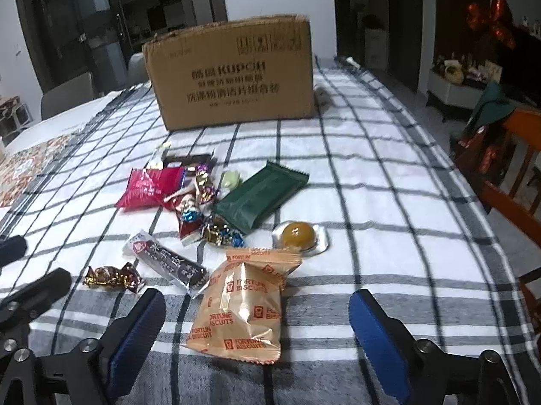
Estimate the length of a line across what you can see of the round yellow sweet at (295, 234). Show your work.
Real size ≈ 2.7 cm
Edges: (281, 233), (315, 237)
Apparent size = √((315 − 281)² + (237 − 233)²) = 34 px
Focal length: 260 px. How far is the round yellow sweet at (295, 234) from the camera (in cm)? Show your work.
Depth = focal length × real size ÷ apparent size = 260 × 2.7 ÷ 34 = 20.6 cm
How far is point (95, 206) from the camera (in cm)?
28.6
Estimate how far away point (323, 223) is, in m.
0.22
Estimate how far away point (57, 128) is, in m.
0.63
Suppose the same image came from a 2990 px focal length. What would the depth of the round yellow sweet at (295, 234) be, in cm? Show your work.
Depth = focal length × real size ÷ apparent size = 2990 × 2.7 ÷ 34 = 237.4 cm
